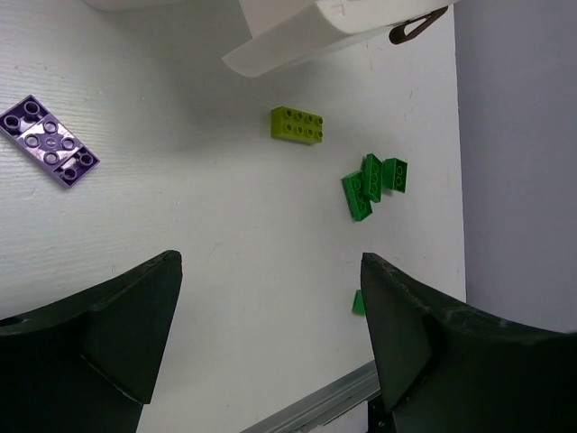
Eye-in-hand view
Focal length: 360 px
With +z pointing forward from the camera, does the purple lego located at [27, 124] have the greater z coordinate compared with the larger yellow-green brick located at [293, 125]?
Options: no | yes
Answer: no
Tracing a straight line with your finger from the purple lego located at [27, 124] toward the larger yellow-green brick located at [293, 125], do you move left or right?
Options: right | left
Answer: right
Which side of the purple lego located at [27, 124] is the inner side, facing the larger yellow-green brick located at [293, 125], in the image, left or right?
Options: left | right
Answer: right
